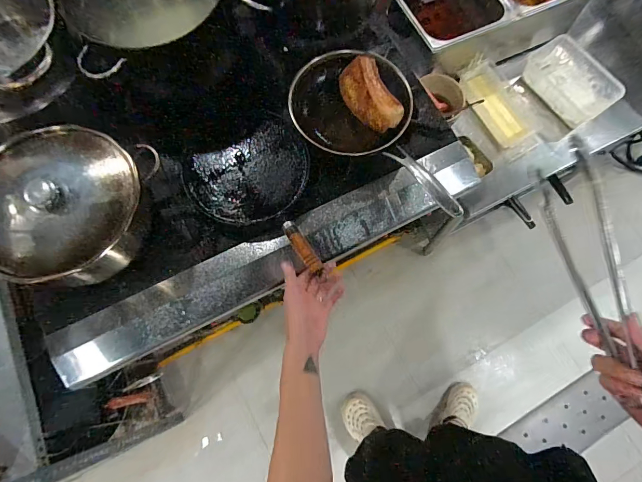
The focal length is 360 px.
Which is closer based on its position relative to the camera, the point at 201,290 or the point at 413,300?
the point at 201,290

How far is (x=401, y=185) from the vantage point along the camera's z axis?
738mm

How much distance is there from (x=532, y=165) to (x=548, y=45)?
42.5cm

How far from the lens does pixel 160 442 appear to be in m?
1.359

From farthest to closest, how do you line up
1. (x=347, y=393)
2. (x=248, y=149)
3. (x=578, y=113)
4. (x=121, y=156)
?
1. (x=347, y=393)
2. (x=578, y=113)
3. (x=248, y=149)
4. (x=121, y=156)

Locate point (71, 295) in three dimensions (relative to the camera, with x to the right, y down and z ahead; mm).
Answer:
(-422, 94, 658)

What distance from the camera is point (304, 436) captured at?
1.605 ft

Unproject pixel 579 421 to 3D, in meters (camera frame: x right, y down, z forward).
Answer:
(0.938, 0.652, 1.222)

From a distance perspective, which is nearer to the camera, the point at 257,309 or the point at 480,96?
the point at 480,96

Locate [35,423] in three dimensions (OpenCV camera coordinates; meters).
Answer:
(-0.579, 0.373, 0.794)

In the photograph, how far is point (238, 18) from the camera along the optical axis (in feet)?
2.256

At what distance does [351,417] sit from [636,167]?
5.312 feet

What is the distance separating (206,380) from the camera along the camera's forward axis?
4.429 feet

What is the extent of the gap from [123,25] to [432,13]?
854 millimetres

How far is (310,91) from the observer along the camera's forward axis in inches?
29.14

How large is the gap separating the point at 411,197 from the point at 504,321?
909 millimetres

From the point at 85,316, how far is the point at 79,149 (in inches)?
11.39

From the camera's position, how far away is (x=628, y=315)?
15.35 inches

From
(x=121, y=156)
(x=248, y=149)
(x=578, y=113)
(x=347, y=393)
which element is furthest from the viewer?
(x=347, y=393)

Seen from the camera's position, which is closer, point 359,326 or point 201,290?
point 201,290

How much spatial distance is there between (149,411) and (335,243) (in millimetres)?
984

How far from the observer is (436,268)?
1.390 meters
